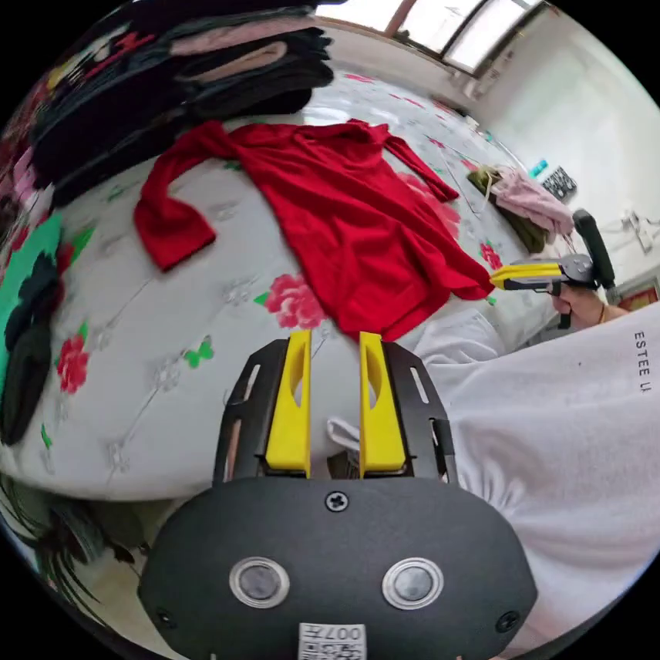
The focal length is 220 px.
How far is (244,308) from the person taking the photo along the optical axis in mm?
225

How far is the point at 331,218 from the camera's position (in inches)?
10.98

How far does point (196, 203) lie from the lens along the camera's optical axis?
0.250 metres

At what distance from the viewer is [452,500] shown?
0.042m

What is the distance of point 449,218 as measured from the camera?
0.361 metres

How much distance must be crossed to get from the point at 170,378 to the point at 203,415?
52 mm

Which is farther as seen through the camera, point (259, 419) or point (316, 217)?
point (316, 217)

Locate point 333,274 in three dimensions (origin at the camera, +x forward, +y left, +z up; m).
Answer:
(0.254, -0.004, 0.067)

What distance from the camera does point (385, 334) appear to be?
24.6 centimetres

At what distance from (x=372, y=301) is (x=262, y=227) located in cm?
17.3

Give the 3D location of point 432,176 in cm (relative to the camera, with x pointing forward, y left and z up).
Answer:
(39.1, -23.2, 35.7)

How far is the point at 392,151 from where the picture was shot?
403 millimetres

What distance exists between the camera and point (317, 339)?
9.05 inches

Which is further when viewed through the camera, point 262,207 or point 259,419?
point 262,207

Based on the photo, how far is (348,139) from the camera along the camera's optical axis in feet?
1.201

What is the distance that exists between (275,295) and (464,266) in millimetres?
284

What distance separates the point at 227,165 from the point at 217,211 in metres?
0.123

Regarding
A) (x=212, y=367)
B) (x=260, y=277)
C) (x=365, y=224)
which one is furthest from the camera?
(x=365, y=224)

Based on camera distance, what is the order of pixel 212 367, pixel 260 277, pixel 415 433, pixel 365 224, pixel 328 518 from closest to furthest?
pixel 328 518
pixel 415 433
pixel 212 367
pixel 260 277
pixel 365 224

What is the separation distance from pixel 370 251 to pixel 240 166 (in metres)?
0.271

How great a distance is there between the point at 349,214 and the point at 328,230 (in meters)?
0.044

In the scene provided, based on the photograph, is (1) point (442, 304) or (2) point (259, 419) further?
(1) point (442, 304)

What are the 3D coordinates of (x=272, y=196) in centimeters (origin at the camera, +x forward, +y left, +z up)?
(27.2, 8.4, 19.1)
